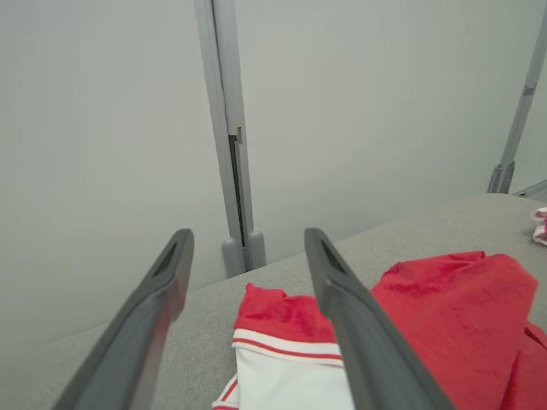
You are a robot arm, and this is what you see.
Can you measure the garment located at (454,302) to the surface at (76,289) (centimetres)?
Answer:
66.3
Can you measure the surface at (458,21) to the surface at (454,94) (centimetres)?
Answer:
18.6
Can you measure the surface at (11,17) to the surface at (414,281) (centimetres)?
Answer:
62.6
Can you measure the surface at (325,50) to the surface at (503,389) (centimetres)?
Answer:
63.5
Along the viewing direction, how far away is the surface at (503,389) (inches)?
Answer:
7.0
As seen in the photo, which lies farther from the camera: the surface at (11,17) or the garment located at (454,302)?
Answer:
surface at (11,17)
